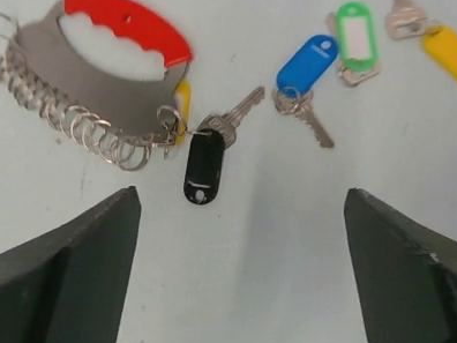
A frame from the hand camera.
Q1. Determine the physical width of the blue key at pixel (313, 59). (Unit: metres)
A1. around 0.022 m

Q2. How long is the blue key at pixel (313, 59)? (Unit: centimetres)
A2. around 4.9 cm

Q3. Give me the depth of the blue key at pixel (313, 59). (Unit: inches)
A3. around 11.4 in

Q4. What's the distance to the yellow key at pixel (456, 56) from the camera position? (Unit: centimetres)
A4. around 27.6 cm

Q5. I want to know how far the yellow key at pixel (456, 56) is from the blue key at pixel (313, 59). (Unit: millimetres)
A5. around 87 mm

